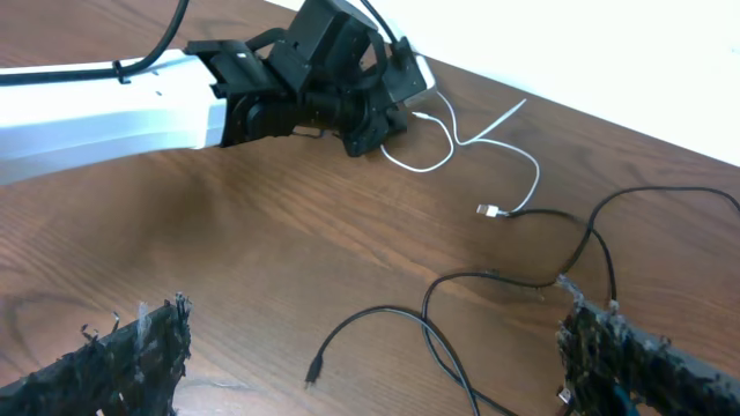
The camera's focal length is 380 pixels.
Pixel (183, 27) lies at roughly 62 centimeters from the camera.
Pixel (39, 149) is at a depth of 22 centimeters.
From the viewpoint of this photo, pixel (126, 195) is 48 centimeters away.
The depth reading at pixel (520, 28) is 51 centimeters.
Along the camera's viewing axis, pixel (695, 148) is 55 centimeters out.
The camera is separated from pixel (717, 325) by 44 centimeters.
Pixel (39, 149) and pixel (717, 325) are 67 centimeters apart.
